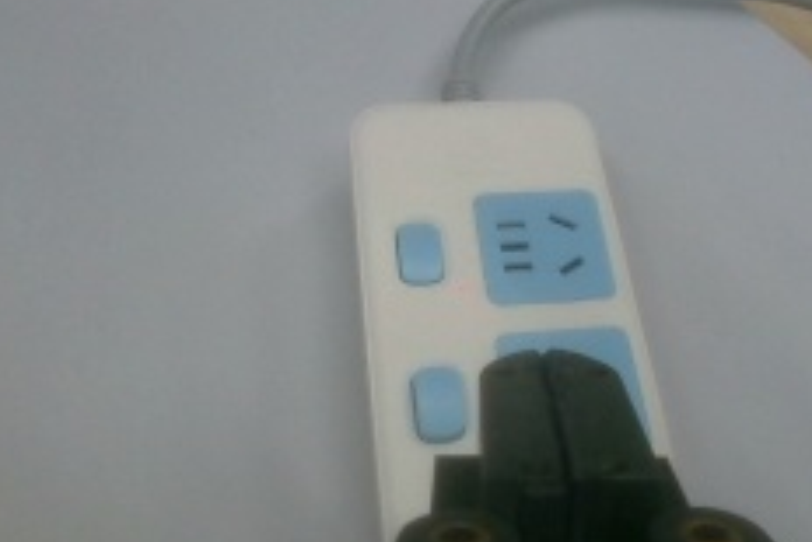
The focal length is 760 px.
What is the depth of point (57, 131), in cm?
23.4
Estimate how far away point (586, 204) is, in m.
0.21
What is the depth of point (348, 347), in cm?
21.7
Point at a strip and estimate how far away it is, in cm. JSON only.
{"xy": [435, 155], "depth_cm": 21.1}
